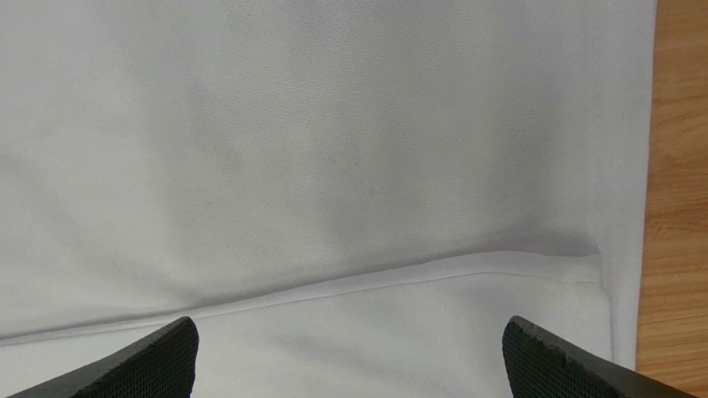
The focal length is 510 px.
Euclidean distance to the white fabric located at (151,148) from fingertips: 4.8in
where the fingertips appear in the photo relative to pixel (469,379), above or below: above
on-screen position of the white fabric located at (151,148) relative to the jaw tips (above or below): above
